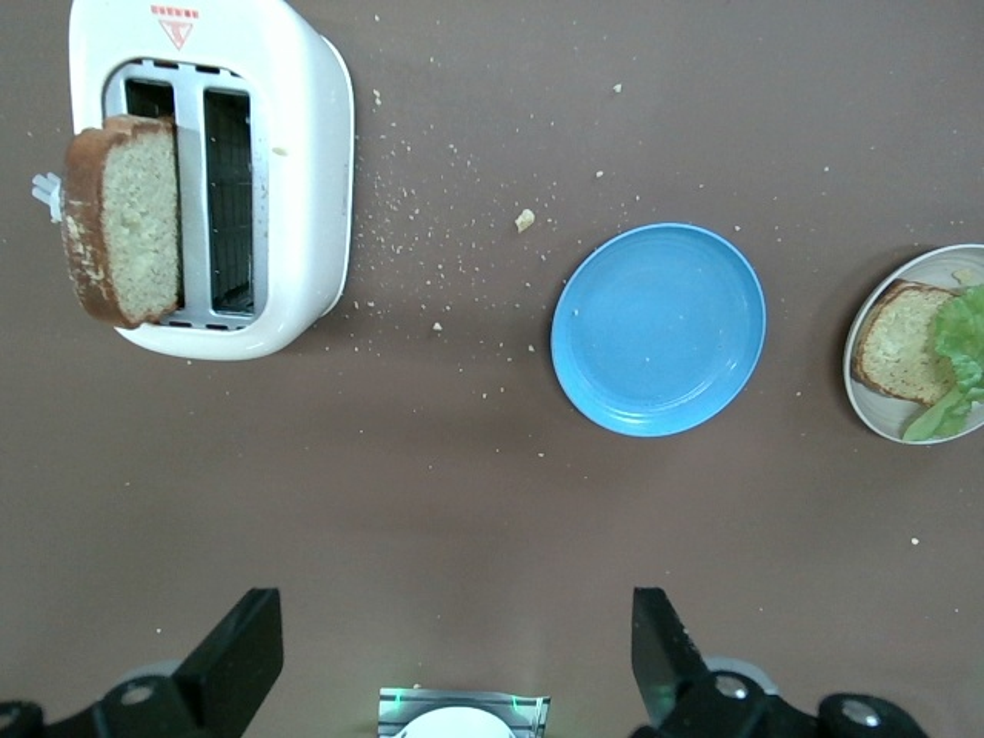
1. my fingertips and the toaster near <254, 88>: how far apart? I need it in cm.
I'd put it at 30.4 centimetres.
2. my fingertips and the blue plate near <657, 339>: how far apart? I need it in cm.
I'd put it at 43.6 centimetres.
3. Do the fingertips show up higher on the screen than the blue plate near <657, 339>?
No.
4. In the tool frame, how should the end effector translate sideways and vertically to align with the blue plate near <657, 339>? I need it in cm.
It's 15.9 centimetres right and 6.2 centimetres up in the gripper's frame.
